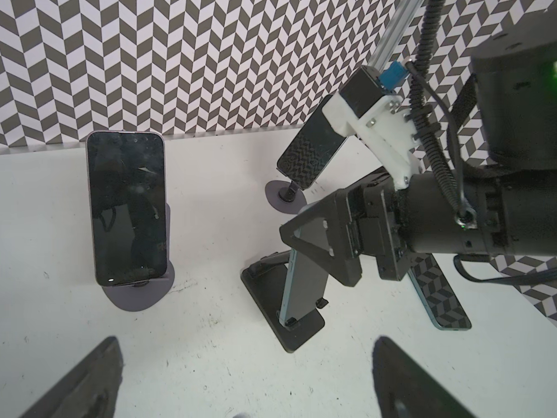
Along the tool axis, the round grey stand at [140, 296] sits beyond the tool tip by nineteen centimetres.
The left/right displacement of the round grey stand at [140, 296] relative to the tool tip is twelve centimetres left.
